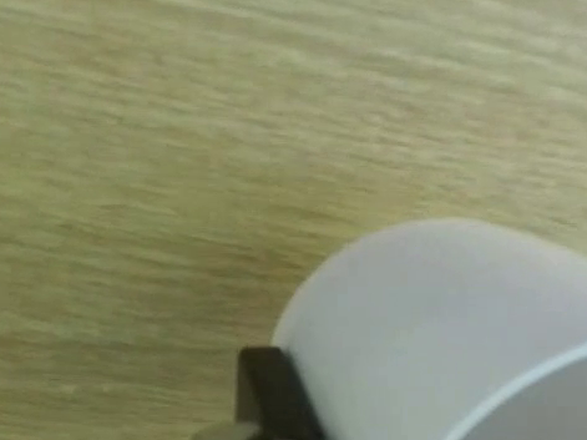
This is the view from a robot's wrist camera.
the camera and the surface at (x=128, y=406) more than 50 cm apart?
Nope.
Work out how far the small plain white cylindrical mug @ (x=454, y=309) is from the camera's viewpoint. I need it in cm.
Maybe 14.0 cm.
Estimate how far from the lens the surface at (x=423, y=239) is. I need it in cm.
The camera is 17.0 cm from the surface at (x=423, y=239).
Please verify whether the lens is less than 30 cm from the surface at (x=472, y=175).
Yep.
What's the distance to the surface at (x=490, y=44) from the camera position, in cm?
20.4 cm.
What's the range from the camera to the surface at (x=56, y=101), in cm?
Roughly 18.5 cm.
